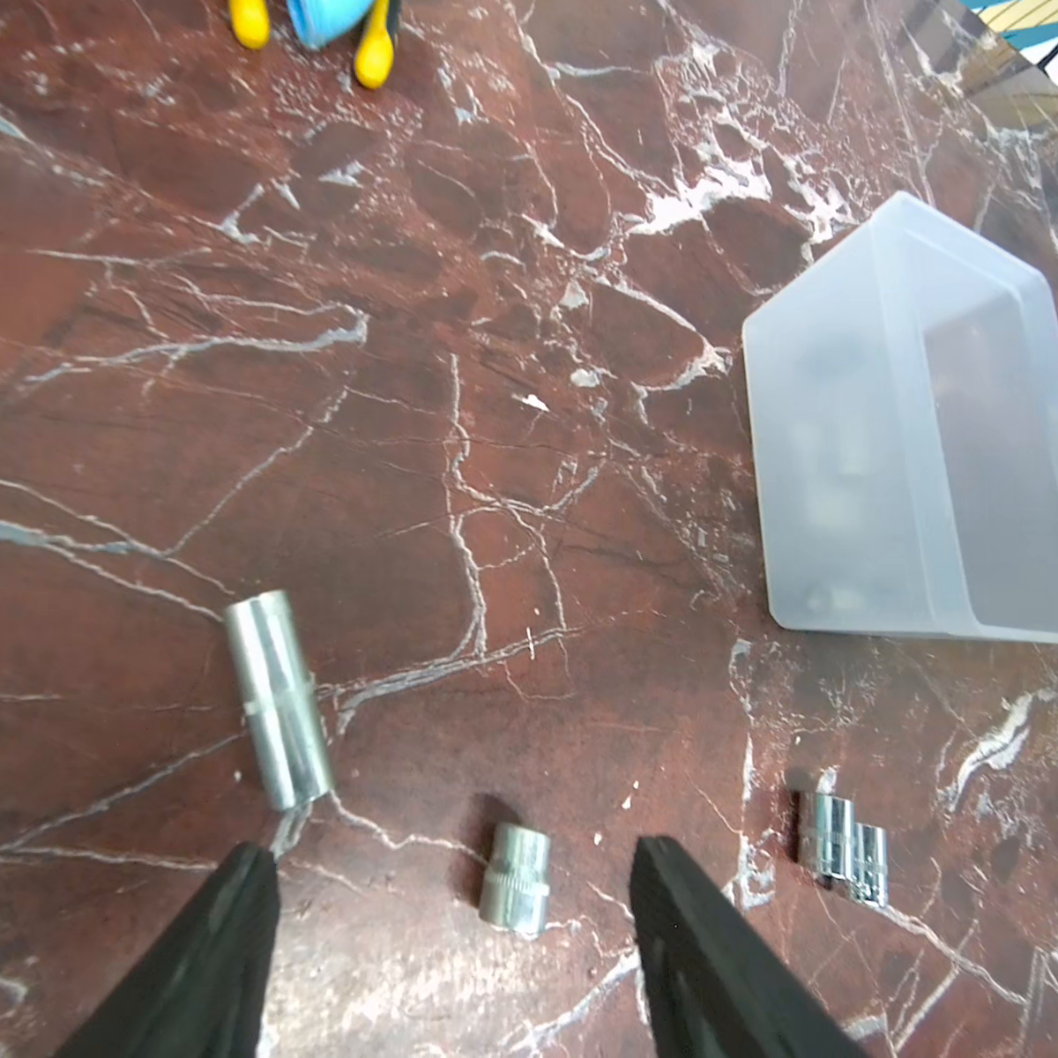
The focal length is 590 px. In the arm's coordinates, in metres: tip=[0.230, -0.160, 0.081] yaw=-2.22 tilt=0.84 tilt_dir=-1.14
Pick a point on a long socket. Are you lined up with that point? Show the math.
Long socket: at (276, 702)
Spot straight below the gripper: (328, 792)
Gap right in the image: about -0.018 m
Gap up in the image: about 0.022 m
Image right, in the arm's axes = (cos(yaw), sin(yaw)) = (cos(-2.22), sin(-2.22)) = (-0.605, -0.797)
Image up, in the arm's axes = (-sin(yaw), cos(yaw)) = (0.797, -0.605)
Move = gap right * image right + gap up * image up = -0.018 * (-0.605, -0.797) + 0.022 * (0.797, -0.605) = (0.028, 0.001) m
Goal = tip + move = (0.230, -0.160) + (0.028, 0.001) = (0.258, -0.159) m
Distance to move = sqrt(0.028^2 + 0.001^2) = 0.028 m
Lined up (within 0.02 m)? 0.028 >= 0.02, so no
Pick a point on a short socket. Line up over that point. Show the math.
Short socket: at (515, 879)
Spot straight below the gripper: (328, 792)
Gap right in the image: about 0.048 m
Gap up in the image: about -0.022 m
Image right, in the arm's axes = (cos(yaw), sin(yaw)) = (cos(-2.22), sin(-2.22)) = (-0.605, -0.797)
Image up, in the arm's axes = (-sin(yaw), cos(yaw)) = (0.797, -0.605)
Move = gap right * image right + gap up * image up = 0.048 * (-0.605, -0.797) + (-0.022) * (0.797, -0.605) = (-0.047, -0.025) m
Goal = tip + move = (0.230, -0.160) + (-0.047, -0.025) = (0.183, -0.185) m
Distance to move = sqrt((-0.047)^2 + (-0.025)^2) = 0.053 m
Already lined up (within 0.02 m)? 0.053 >= 0.02, so no
